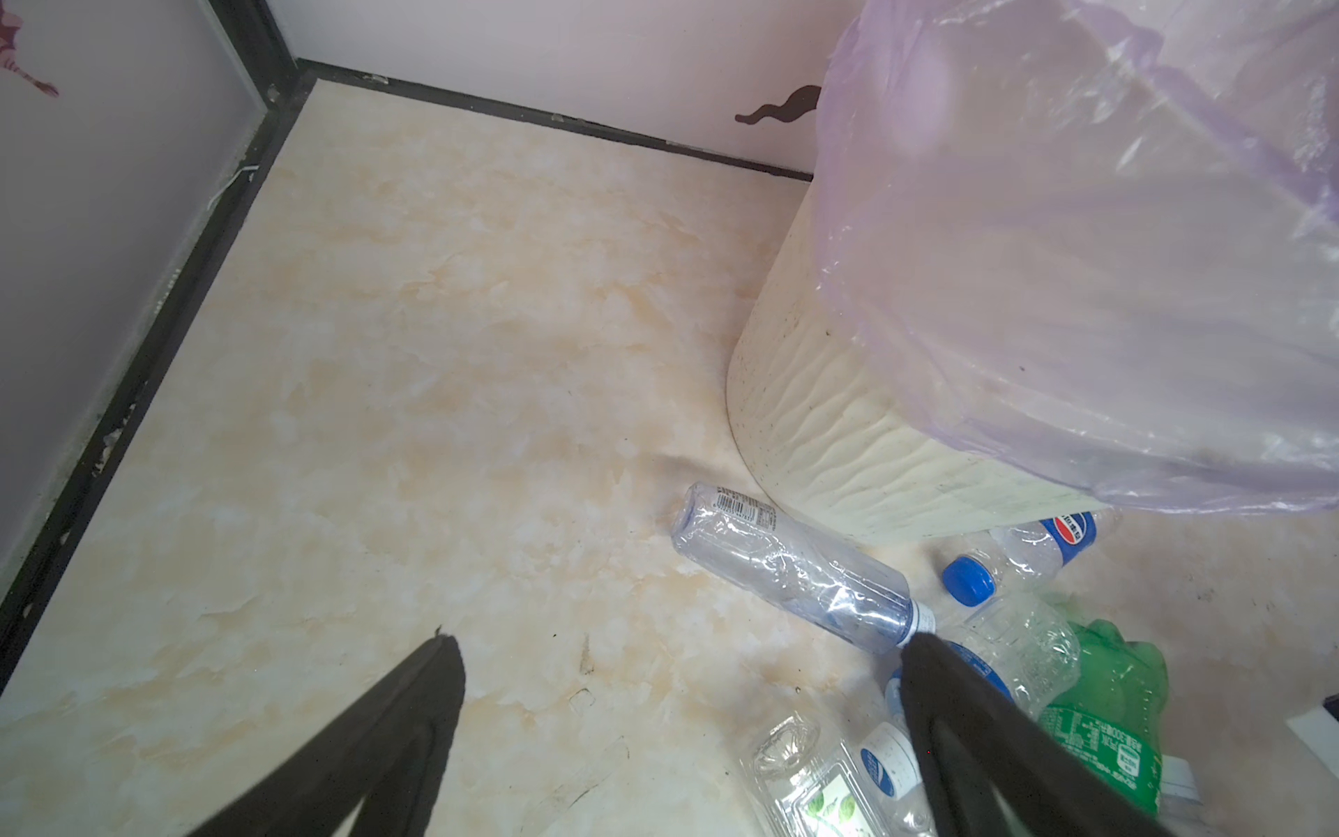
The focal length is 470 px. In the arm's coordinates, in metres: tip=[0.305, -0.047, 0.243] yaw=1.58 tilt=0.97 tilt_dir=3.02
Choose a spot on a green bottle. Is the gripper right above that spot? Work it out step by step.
Green bottle: pixel (1099, 719)
Spot straight below the gripper: (600, 669)
Error right in the image ~ 0.321 m
Error up in the image ~ -0.029 m
Image right, in the arm's axes = (cos(yaw), sin(yaw)) = (cos(1.58), sin(1.58)) = (-0.009, 1.000)
Image up, in the arm's axes = (-sin(yaw), cos(yaw)) = (-1.000, -0.009)
Move = error right * image right + error up * image up = 0.321 * (-0.009, 1.000) + (-0.029) * (-1.000, -0.009) = (0.026, 0.321) m
Target = tip + move = (0.305, -0.047) + (0.026, 0.321) = (0.331, 0.274) m
Distance to move = sqrt(0.026**2 + 0.321**2) = 0.322 m
Lined up (within 0.02 m)? 0.322 >= 0.02, so no
